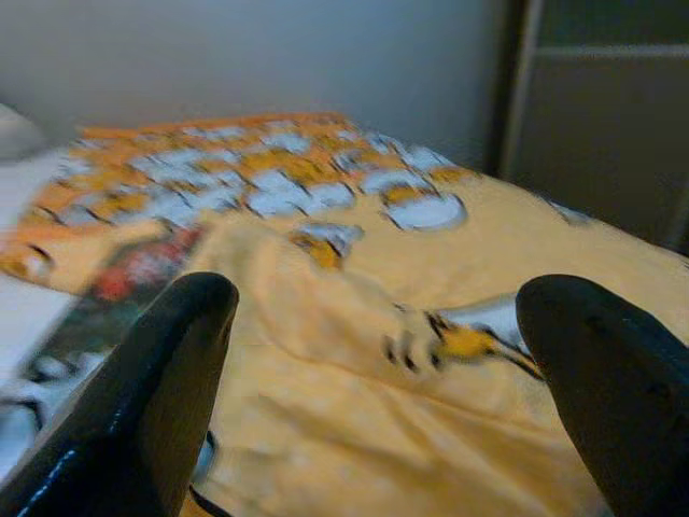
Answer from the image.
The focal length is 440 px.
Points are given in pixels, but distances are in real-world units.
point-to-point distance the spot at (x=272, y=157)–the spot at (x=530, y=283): 885 mm
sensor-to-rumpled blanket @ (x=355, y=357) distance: 330 mm
